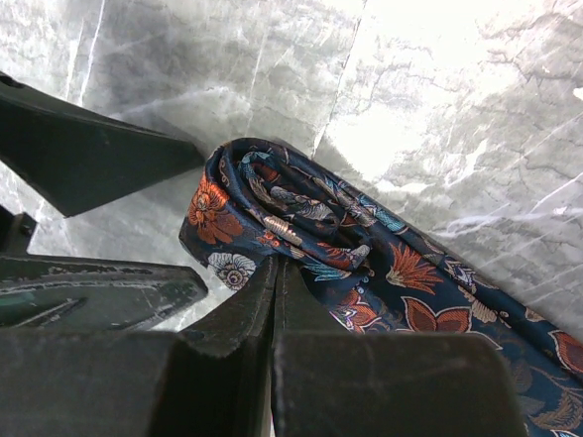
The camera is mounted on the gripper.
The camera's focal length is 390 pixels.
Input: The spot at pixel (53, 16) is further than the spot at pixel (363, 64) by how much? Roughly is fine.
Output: roughly 68 mm
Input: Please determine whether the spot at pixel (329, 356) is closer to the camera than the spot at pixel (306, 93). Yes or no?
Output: yes
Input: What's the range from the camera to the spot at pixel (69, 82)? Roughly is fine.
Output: roughly 217 mm
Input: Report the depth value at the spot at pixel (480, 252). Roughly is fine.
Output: roughly 139 mm
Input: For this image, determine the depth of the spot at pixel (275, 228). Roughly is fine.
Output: roughly 135 mm
